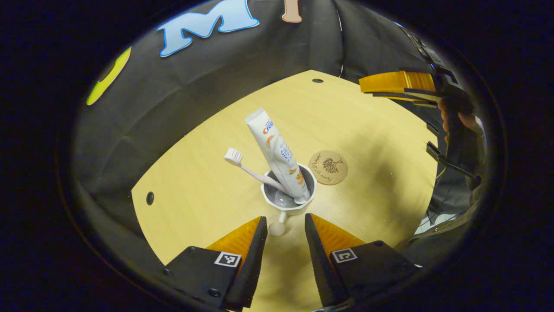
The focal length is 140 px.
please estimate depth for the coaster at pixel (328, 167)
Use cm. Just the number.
30.6
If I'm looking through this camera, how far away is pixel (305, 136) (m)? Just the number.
0.367
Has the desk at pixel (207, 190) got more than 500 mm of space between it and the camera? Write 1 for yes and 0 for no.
0
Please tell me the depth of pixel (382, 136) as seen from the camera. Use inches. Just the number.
13.1
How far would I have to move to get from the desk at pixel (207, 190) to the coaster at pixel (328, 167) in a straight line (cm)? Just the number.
30.5
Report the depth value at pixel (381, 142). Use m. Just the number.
0.322
